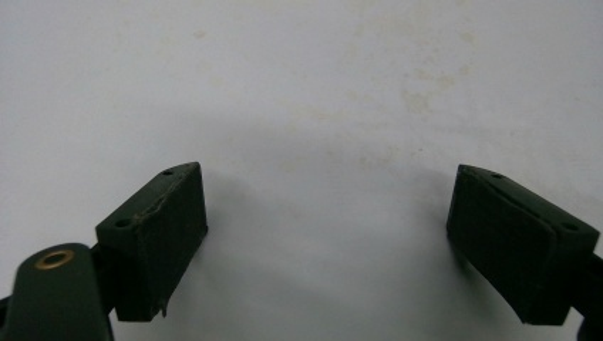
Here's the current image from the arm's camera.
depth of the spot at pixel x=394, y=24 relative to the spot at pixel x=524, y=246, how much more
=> Something like 3.5 inches.
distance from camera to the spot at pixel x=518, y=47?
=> Maybe 6.0 inches.
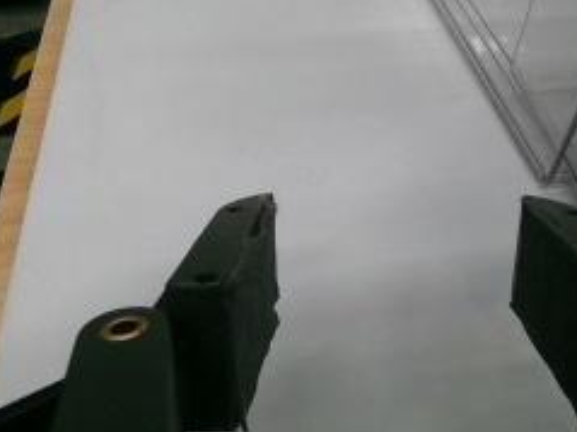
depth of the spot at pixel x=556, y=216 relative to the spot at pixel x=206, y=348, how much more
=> Something like 1.2 inches.
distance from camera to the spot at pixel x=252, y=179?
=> Maybe 8.8 inches.
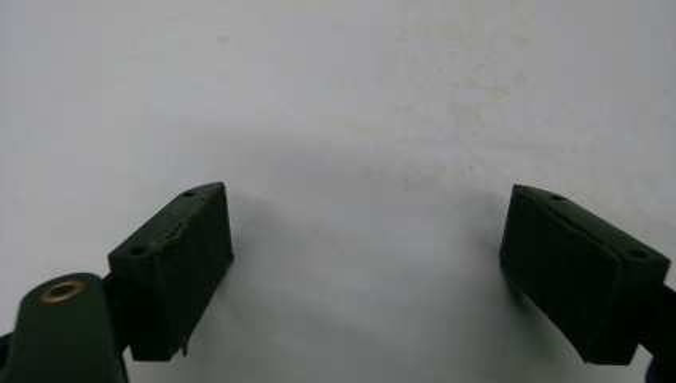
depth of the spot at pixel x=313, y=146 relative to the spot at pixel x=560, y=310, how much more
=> Something like 2.2 inches.
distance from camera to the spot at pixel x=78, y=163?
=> Maybe 4.9 inches.
